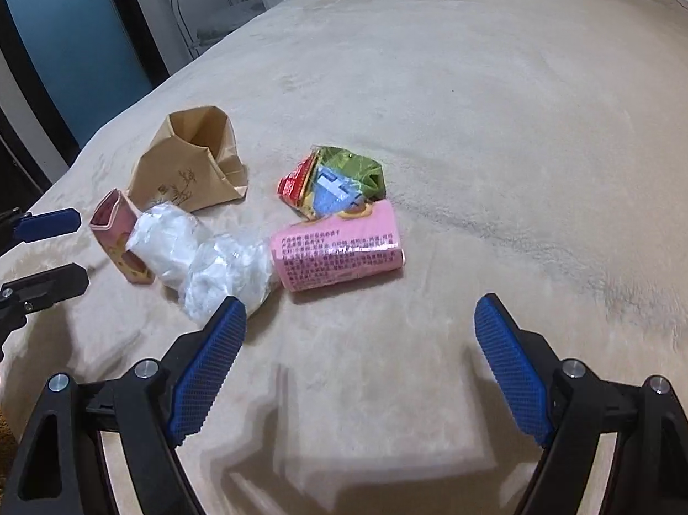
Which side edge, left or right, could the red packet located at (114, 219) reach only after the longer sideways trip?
Right.
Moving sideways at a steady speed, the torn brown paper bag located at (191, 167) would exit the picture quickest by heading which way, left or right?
Left.
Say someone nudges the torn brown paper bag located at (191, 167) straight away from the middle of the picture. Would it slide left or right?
Left.
